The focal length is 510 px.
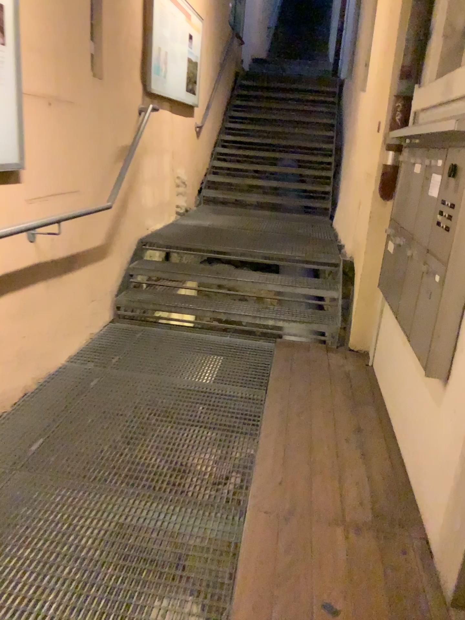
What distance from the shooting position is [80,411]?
2506mm

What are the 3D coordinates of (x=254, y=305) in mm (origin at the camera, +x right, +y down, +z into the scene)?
(167, 15, 3775)

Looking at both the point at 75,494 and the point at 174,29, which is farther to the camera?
the point at 174,29

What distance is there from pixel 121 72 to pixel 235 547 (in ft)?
10.3

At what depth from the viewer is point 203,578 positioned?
5.48 feet

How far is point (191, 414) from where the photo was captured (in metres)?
2.59

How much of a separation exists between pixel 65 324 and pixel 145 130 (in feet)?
6.47

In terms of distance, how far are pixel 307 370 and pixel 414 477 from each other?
1152 mm

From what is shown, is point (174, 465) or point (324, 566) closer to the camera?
point (324, 566)

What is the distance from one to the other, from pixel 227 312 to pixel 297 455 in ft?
5.14

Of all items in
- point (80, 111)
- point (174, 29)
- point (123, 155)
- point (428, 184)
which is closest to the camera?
point (428, 184)

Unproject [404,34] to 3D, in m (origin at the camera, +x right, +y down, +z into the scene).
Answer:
(0.98, -1.52, 2.90)

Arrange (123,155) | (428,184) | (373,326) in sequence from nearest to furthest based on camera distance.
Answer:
(428,184)
(373,326)
(123,155)

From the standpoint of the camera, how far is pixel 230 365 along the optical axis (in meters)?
3.17

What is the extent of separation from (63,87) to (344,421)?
91.8 inches

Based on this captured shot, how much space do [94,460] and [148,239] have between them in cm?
241

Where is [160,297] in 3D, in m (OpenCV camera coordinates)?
(-0.54, -0.04, 3.89)

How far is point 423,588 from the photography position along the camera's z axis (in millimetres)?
1632

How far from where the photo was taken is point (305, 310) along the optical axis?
3727 mm

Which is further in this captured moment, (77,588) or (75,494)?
(75,494)

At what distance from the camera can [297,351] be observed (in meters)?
3.46

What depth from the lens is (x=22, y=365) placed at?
2549mm

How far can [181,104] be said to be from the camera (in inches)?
196
